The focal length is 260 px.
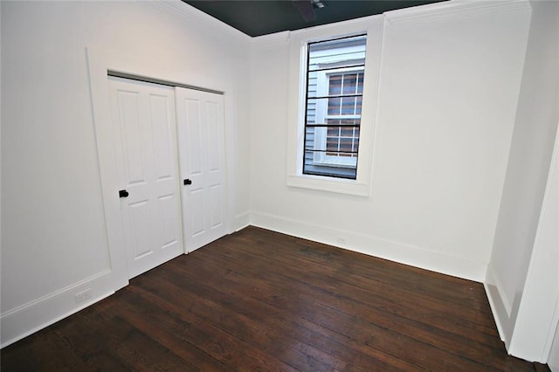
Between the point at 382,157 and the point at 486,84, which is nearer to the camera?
the point at 486,84

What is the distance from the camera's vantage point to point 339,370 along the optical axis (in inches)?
67.5

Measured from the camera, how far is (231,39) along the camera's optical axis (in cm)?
354

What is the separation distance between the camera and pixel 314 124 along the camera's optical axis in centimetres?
372

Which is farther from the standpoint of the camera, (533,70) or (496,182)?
(496,182)

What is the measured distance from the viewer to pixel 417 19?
9.06ft

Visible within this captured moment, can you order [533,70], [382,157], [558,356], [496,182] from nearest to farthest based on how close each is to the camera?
[558,356] → [533,70] → [496,182] → [382,157]

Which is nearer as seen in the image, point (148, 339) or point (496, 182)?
point (148, 339)

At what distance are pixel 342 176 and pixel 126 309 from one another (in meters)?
2.90

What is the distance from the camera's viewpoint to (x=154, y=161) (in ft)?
9.27

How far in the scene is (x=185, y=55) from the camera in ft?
9.66

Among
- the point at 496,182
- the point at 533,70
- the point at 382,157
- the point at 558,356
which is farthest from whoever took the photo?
the point at 382,157

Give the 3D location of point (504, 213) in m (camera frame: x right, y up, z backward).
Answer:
(2.17, -0.27, -2.47)

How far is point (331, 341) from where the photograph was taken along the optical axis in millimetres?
1965

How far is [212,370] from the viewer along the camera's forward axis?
1700 mm

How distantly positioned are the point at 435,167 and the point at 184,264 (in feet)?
10.2

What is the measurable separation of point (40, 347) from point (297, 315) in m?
1.92

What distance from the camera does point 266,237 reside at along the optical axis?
3.86 m

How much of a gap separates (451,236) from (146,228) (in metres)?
3.41

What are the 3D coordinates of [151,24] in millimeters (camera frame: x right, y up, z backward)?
(-1277, 1617, -2559)

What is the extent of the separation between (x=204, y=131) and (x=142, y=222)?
4.40 feet

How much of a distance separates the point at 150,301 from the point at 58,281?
2.42 ft

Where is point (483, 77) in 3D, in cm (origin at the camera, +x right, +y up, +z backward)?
(203, 108, -255)
